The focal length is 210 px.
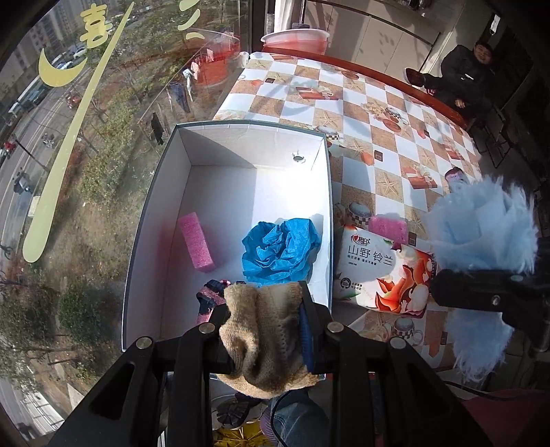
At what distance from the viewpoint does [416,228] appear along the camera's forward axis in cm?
32.0

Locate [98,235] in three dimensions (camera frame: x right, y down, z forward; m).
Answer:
(-1.199, 0.008, 1.119)

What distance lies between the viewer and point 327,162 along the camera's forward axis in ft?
0.77

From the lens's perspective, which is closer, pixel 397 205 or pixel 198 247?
pixel 198 247

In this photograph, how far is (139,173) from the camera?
1292mm

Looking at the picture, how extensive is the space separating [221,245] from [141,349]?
0.23 m

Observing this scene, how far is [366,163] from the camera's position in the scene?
35.5 cm

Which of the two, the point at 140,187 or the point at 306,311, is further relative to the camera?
the point at 140,187

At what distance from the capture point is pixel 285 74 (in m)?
0.43

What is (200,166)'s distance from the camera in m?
0.33

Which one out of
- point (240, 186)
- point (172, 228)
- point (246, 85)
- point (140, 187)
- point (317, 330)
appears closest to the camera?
point (317, 330)

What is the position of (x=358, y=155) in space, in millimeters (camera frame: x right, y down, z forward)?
(169, -152, 359)

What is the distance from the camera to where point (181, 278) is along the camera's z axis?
0.895 ft

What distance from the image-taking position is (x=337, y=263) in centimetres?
23.2

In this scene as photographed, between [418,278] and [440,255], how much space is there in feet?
0.64

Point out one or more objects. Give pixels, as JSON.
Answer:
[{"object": "window", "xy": [86, 144]}]

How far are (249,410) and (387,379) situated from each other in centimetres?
66.4

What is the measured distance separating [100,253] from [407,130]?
5.481 ft
